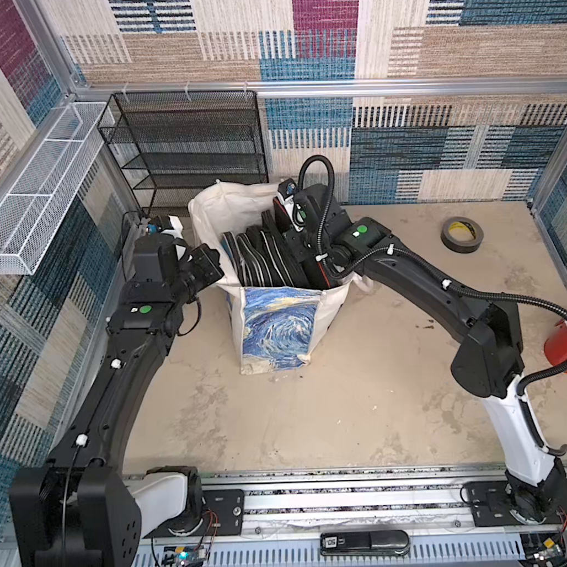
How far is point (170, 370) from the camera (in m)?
0.929
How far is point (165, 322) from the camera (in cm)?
57.3
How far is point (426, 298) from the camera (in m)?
0.579
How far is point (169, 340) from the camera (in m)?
0.588
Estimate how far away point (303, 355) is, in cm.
92.1
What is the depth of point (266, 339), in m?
0.830
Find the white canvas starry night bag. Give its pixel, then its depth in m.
(274, 330), 0.816 m
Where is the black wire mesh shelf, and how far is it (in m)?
(171, 146), 1.102 m
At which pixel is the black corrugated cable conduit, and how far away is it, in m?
(303, 177), 0.744 m
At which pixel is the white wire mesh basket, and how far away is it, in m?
(14, 240), 0.715 m
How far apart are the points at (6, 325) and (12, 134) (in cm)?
35.1
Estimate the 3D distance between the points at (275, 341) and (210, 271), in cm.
21.4
